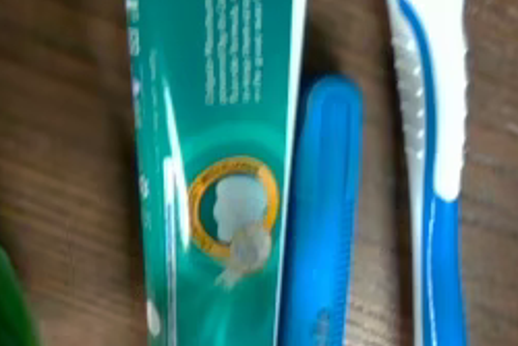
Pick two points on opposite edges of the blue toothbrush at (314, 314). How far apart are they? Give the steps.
Physical size ≈ 1.0 cm
Edge pixels: (283, 311), (345, 317)
Apparent size = √((345 - 283)² + (317 - 311)²) = 62 px
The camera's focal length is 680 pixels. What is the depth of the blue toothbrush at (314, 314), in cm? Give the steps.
Distance = focal length × physical size / apparent size = 680 × 1.0 / 62 = 11.0 cm
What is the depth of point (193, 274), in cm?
10.1
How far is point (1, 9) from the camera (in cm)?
10.5
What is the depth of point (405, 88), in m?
0.107
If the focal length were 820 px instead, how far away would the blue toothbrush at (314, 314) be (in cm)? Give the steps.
Distance = focal length × physical size / apparent size = 820 × 1.0 / 62 = 13.2 cm
